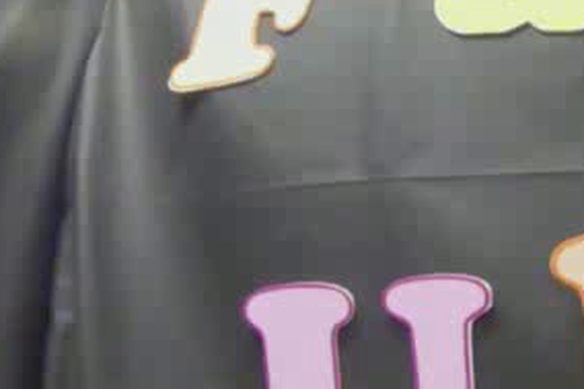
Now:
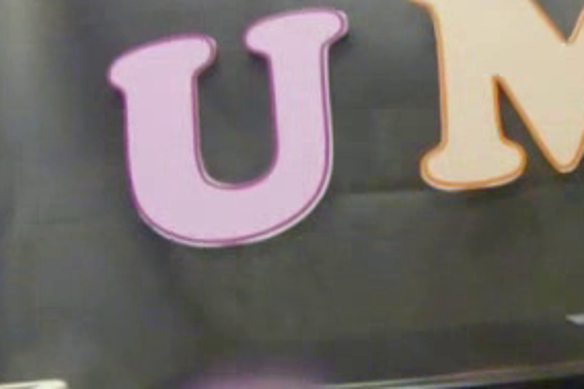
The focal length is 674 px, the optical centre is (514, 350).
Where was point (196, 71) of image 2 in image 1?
[335, 325]
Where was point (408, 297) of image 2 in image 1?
out of view
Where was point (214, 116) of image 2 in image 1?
[356, 375]
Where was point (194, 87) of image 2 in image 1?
[334, 342]
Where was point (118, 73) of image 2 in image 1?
[254, 310]
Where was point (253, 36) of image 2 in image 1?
[392, 298]
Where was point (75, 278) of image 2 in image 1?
out of view
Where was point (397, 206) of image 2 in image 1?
out of view
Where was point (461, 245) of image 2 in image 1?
out of view
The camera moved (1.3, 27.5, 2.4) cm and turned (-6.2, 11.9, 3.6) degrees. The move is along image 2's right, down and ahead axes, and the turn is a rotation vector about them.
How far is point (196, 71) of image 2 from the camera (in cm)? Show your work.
In image 1: (335, 325)
Lens distortion: too large to triangulate
Depth ≈ 65.4 cm
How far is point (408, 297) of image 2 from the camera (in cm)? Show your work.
In image 1: out of view, so can't triangulate
Depth ≈ 71.7 cm
